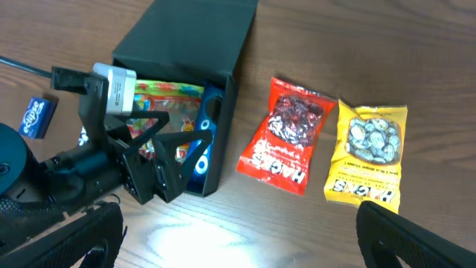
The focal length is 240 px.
- distance camera to the box located at (39,114) (mm): 455
- longest side of the box located at (39,114) (mm): 76
- estimated 3D distance, the lid located at (189,33) to the box located at (39,114) (mm): 328
- estimated depth of the red packet (mm): 385
